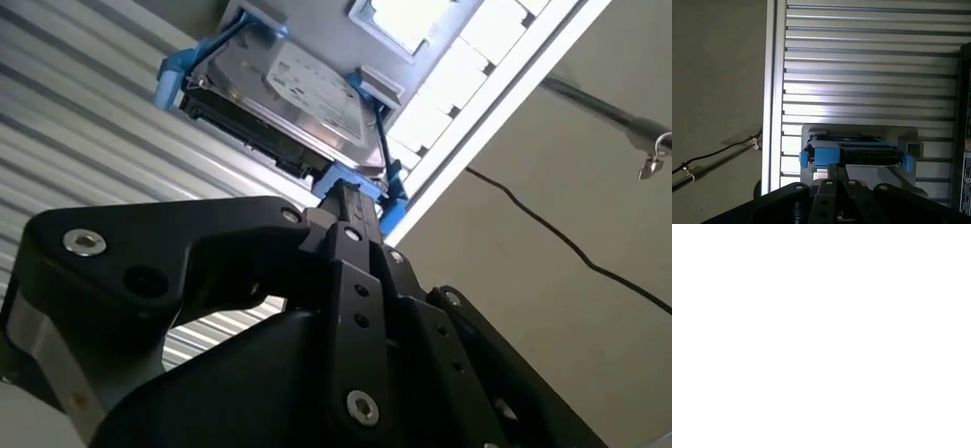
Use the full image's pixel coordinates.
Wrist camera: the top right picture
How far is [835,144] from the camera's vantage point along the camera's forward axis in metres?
0.23

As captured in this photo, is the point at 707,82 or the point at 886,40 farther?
the point at 707,82

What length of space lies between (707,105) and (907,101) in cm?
120.8

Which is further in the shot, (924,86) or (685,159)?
(685,159)

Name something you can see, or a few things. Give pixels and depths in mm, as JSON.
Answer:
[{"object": "blue plastic bracket", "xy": [824, 156], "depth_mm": 197}]

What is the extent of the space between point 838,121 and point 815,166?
6.38 inches

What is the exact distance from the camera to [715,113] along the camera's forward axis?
45.82 inches

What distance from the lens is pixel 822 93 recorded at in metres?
0.35

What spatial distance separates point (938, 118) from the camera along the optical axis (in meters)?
0.35

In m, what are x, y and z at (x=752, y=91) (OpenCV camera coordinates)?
(-0.433, -0.146, 1.155)

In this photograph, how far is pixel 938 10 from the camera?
1.141 feet

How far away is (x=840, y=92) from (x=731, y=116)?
1010 millimetres

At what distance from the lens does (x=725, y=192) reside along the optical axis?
1155mm

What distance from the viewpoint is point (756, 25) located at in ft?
3.80

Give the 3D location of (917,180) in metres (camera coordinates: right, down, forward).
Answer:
(0.182, 0.124, 0.348)

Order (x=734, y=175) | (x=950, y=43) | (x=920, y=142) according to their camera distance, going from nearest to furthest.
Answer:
(x=920, y=142), (x=950, y=43), (x=734, y=175)

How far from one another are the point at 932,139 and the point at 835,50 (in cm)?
25.1

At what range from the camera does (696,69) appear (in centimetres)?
117.6
